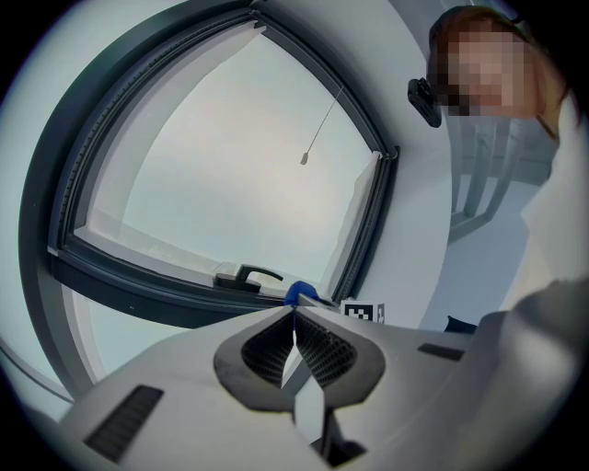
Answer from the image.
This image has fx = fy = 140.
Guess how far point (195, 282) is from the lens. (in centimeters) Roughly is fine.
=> 24
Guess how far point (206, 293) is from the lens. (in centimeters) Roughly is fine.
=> 25
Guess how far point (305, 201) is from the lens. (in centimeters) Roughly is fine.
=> 41
